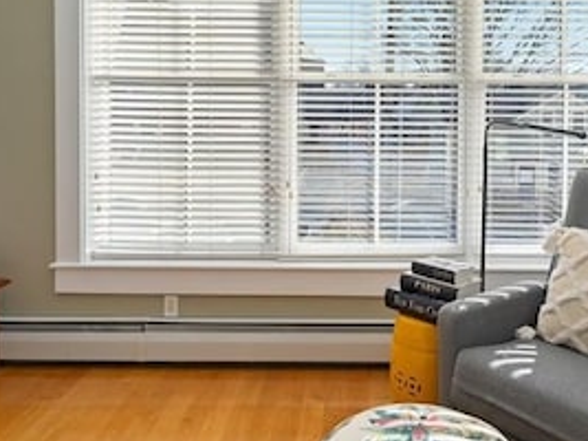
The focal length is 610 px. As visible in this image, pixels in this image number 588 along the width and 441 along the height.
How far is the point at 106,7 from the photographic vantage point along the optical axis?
300cm

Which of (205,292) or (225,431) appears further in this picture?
(205,292)

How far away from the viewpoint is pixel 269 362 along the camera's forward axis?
3138 millimetres

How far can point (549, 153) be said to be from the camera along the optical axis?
9.32 feet

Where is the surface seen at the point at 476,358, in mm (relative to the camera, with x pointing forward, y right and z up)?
(1991, 595, -430)

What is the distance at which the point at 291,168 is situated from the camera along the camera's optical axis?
302cm

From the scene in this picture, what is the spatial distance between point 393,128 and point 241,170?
770 mm

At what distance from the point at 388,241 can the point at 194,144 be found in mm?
1059

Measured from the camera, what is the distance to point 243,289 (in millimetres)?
3091

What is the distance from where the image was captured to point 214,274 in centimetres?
309

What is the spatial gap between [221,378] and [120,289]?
64 cm

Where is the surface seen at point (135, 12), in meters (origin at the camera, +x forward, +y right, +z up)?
(2.98, -0.76, 1.02)

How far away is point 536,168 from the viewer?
2853 mm

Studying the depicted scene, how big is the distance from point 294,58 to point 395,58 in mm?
492

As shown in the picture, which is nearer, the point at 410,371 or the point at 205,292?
the point at 410,371

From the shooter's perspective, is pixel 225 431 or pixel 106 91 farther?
pixel 106 91

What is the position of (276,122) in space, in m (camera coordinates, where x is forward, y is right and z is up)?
(2.99, -0.07, 0.49)

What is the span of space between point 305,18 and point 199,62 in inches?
21.9

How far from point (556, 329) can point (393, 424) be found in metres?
0.78

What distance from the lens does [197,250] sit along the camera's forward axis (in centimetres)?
314

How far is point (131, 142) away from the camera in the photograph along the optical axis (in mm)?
3102
